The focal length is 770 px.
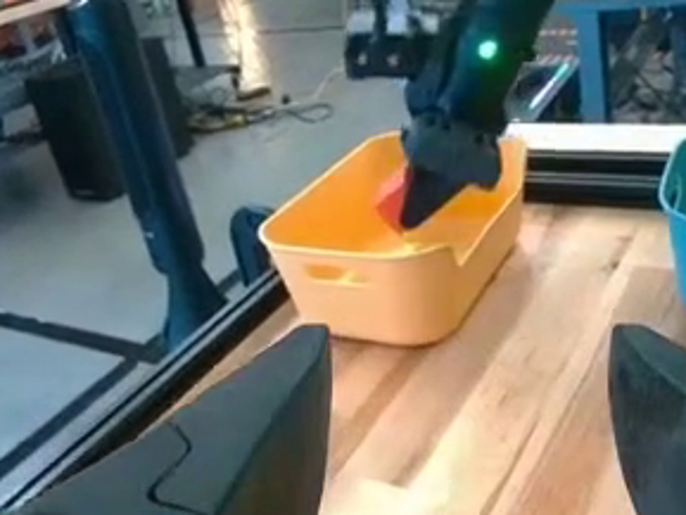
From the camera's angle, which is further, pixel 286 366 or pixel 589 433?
pixel 589 433

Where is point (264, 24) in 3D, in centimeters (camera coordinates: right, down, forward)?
(-55.0, -166.0, 548.7)

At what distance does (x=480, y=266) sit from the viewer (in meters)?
0.532

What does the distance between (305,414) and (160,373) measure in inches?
18.08

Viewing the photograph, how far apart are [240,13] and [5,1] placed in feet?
8.025

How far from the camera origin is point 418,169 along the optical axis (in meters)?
0.500

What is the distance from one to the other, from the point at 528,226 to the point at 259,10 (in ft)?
17.782

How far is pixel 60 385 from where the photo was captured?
2.238 meters

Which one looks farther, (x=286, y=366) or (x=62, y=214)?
(x=62, y=214)

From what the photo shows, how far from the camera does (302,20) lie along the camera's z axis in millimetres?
5416

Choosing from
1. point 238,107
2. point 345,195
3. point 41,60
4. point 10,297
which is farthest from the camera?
point 238,107

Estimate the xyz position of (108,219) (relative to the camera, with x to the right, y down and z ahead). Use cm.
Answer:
(-96.6, -16.1, 327.6)

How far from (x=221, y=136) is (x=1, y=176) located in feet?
3.513

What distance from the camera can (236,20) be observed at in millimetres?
5540

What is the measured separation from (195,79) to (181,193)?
2.629 m

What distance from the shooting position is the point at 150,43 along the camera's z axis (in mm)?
3521

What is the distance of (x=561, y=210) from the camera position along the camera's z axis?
0.640 metres

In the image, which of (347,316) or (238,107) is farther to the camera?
(238,107)

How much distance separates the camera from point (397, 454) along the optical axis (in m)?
0.429

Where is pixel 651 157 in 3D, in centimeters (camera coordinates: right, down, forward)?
(27.1, -8.7, 65.1)

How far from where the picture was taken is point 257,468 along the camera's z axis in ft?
0.230

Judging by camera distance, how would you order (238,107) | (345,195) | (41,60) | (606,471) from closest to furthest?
(606,471), (345,195), (41,60), (238,107)

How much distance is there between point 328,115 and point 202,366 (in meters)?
3.437
